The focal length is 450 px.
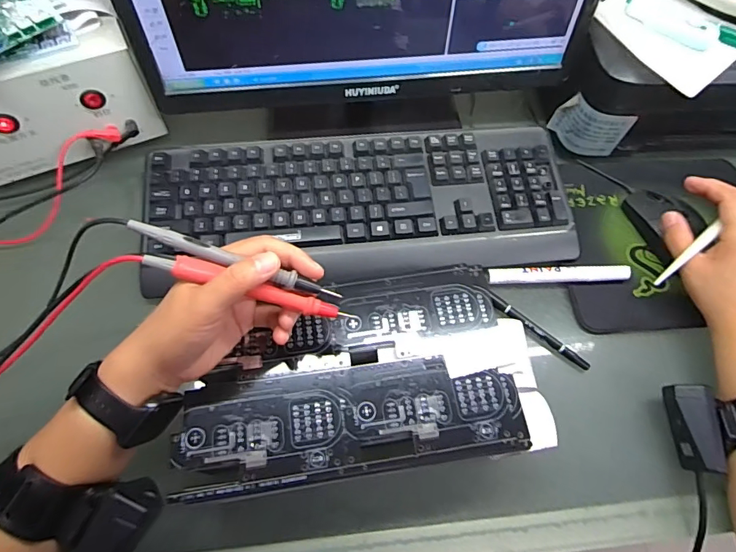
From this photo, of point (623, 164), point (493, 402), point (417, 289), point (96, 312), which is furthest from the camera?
point (623, 164)

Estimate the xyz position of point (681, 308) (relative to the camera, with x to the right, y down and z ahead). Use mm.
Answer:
(312, 32, 447)

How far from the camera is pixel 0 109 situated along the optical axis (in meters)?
0.418

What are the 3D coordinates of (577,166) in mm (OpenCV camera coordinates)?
(251, -131, 540)

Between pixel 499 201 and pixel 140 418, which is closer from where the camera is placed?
pixel 140 418

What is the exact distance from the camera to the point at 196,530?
0.352m

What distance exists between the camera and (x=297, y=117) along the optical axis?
1.789ft

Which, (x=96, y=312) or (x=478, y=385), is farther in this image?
(x=96, y=312)

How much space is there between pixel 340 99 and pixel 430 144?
0.108 metres

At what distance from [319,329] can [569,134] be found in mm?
376

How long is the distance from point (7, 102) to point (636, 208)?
639mm

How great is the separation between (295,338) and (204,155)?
0.237 m

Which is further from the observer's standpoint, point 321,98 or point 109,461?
point 321,98

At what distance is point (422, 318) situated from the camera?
36.4 centimetres

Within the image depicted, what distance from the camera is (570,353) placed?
1.402ft

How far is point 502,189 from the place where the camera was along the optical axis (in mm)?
475

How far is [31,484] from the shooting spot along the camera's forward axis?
0.920ft

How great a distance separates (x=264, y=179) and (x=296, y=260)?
7.46 inches

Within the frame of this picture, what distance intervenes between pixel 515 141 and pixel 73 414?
0.478 meters

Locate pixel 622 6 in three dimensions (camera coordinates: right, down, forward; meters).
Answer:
(0.262, -0.277, 0.463)

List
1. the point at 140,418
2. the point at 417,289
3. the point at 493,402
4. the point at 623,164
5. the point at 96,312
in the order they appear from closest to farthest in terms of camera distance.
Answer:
the point at 140,418 → the point at 493,402 → the point at 417,289 → the point at 96,312 → the point at 623,164

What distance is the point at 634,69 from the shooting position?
44.1 cm

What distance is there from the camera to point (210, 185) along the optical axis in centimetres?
45.8
